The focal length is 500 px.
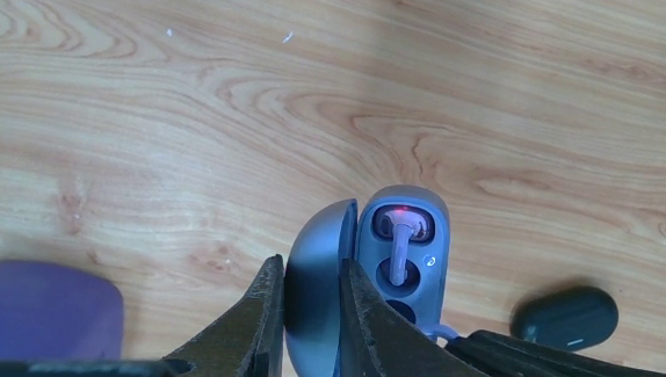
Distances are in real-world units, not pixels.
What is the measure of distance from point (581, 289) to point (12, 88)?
1.168 feet

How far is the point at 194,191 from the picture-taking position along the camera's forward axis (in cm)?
29.3

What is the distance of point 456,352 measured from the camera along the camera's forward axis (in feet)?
0.435

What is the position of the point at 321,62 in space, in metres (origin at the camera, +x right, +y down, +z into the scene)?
(-0.006, -0.070, 0.284)

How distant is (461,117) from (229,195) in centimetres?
14.3

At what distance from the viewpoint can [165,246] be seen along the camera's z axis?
298 millimetres

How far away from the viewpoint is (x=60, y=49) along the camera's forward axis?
0.271m

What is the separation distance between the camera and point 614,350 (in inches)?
13.34

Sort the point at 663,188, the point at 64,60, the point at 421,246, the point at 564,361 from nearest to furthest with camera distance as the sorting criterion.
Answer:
the point at 564,361 → the point at 421,246 → the point at 64,60 → the point at 663,188

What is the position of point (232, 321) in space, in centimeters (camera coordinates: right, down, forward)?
(-1.9, 2.5, 9.4)

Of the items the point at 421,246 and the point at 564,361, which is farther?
the point at 421,246

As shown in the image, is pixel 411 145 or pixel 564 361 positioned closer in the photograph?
pixel 564 361

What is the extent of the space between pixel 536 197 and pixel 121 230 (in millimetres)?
252

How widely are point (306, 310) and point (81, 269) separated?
0.730 ft

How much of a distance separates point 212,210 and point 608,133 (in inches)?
9.50

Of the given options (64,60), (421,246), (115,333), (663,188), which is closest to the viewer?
(421,246)

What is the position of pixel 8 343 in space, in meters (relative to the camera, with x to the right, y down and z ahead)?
(-0.156, 0.075, 0.231)

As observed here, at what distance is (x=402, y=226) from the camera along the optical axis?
139 millimetres

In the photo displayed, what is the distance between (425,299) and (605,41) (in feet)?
0.749

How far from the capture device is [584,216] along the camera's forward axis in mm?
316

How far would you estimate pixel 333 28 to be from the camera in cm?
28.1

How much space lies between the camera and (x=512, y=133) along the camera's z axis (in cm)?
30.1

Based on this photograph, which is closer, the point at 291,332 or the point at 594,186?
the point at 291,332
